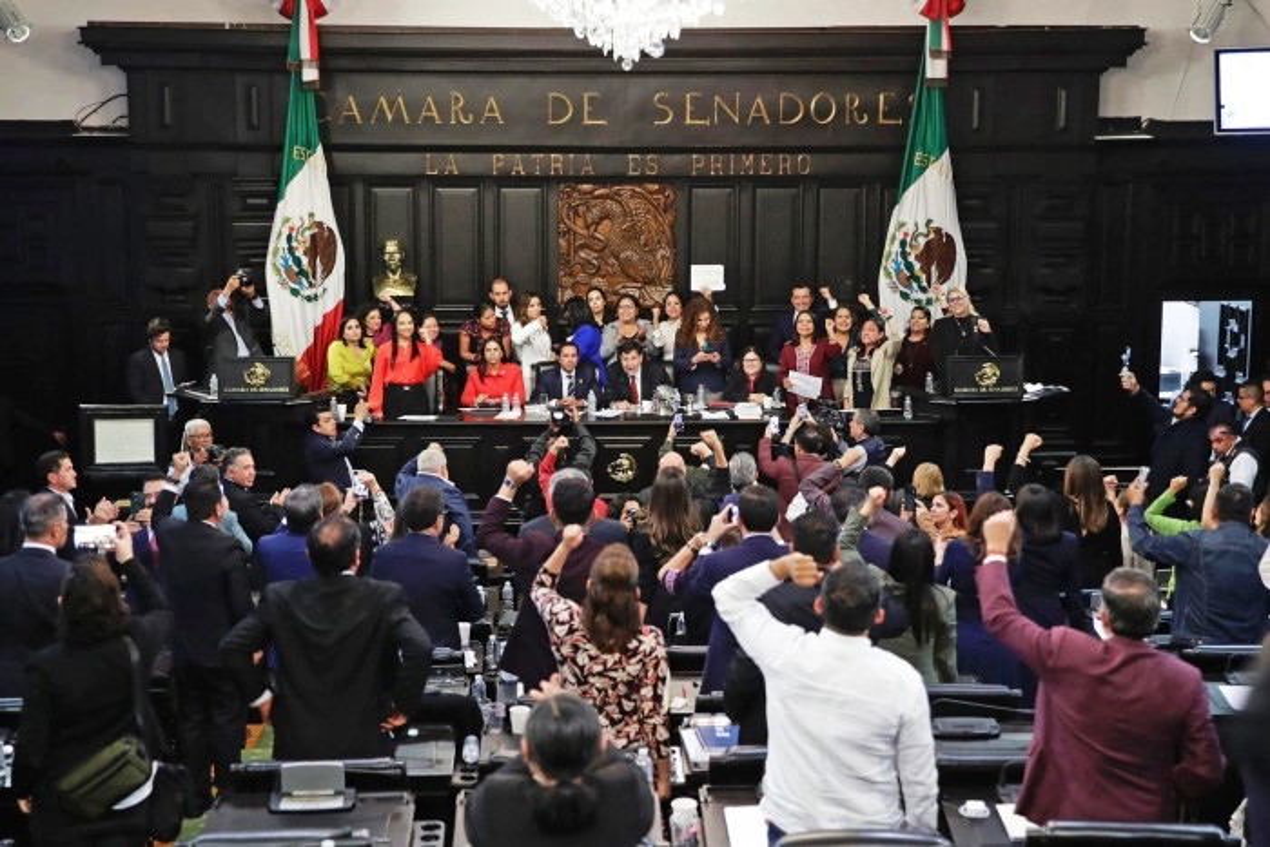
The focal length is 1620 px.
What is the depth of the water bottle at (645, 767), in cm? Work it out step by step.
Edges: (637, 746), (652, 786)
Physical size ≈ 13.5 cm
Size in the image = sqrt((652 - 637)^2 + (786 - 746)^2) = 43 px
Depth = focal length * physical size / size in the image = 1620 * 13.5 / 43 = 508.6 cm
